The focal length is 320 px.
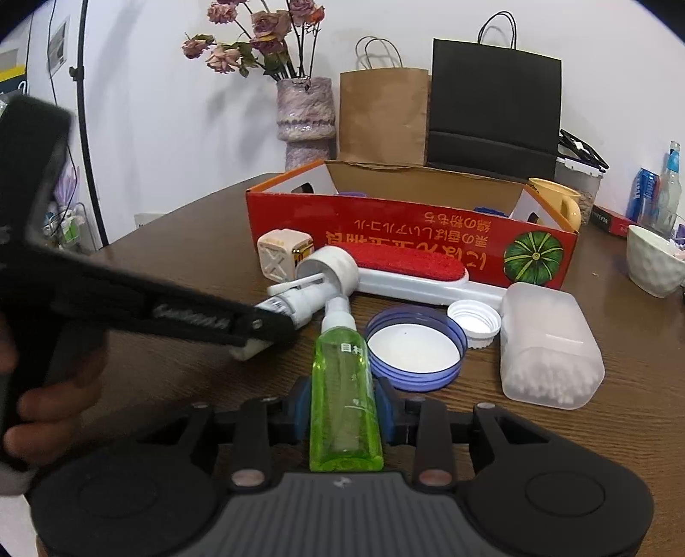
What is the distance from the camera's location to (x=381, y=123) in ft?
1.896

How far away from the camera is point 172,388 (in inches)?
7.10

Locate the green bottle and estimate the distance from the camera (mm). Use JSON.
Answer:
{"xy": [345, 399], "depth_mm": 116}

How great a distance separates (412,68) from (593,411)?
2.141 ft

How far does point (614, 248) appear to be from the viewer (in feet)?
1.309

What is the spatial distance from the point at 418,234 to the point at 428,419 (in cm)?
21.7

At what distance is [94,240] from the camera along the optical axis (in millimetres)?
1368

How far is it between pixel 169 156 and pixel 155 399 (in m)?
1.060

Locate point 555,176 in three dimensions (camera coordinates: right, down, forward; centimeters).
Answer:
(40.0, -25.1, 46.8)

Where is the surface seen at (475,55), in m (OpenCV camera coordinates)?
(0.239, -0.459, 0.403)

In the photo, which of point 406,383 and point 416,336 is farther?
point 416,336

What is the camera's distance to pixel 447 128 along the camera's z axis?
0.503 meters

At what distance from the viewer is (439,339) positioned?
20.9cm

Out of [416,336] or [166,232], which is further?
[166,232]

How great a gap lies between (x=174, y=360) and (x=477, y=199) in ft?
1.471

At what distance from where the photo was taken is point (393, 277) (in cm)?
24.2

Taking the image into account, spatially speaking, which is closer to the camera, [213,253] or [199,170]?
[213,253]

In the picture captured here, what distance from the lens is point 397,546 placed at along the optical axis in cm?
3.9
